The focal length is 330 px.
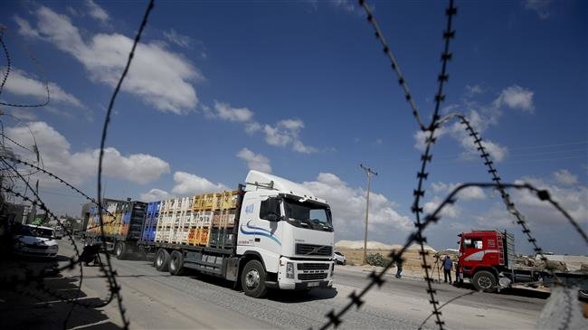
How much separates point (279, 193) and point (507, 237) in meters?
14.0

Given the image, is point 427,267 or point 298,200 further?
point 298,200

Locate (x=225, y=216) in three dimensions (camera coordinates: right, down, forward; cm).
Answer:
(-245, 185, 1198)

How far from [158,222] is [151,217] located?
1143 mm

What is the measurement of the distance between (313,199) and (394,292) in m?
6.48

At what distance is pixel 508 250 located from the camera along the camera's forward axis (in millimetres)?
17125

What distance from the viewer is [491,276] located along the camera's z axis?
1692cm

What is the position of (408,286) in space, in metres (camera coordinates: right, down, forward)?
(6.18, 6.55, 18.05)

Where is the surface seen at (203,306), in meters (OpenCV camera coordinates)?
(-2.25, 3.52, 8.27)

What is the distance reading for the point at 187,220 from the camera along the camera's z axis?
14.1 m

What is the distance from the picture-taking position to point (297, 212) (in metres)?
10.3

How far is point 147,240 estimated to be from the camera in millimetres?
17031

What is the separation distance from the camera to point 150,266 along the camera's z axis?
16.8 m

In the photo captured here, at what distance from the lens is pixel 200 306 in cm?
824

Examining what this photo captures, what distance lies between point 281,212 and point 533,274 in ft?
46.5

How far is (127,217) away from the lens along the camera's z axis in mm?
18516

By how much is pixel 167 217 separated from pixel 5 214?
7.38 metres

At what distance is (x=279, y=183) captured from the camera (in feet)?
35.9

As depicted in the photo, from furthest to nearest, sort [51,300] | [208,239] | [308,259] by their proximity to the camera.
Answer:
[208,239]
[308,259]
[51,300]

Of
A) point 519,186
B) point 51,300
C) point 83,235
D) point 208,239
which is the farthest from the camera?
point 83,235

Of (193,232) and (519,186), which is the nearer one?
(519,186)

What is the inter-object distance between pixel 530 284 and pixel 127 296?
53.8 feet
